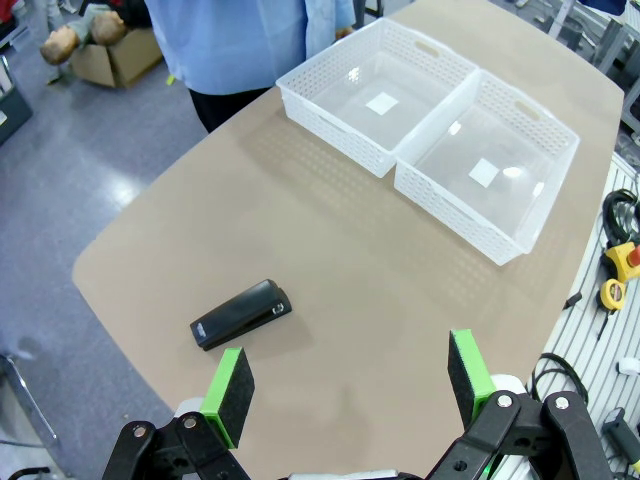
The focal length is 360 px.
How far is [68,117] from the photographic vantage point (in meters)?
1.862

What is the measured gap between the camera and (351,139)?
489 millimetres

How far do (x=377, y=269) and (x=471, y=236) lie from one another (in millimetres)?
139

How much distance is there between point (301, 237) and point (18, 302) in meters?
1.786

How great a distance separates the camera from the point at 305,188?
0.516 meters

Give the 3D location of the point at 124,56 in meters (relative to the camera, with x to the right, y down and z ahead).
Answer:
(-1.158, -1.120, 1.726)

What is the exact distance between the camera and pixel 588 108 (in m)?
0.636

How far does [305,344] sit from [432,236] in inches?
8.89

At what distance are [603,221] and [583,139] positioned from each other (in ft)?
0.713

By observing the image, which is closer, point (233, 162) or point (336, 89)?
point (233, 162)

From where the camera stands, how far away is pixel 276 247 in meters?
0.478

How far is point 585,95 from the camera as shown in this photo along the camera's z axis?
65.6 cm

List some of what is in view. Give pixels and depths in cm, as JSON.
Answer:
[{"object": "small black stapler", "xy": [240, 315], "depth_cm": 39.0}]

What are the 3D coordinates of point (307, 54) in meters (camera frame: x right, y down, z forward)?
(-0.027, -0.394, 0.679)

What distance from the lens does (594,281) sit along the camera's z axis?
0.610m

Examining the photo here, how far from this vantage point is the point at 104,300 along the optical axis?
441mm

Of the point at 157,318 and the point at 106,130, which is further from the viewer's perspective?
the point at 106,130

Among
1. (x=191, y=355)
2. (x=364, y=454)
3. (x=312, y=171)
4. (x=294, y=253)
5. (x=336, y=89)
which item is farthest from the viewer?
(x=336, y=89)
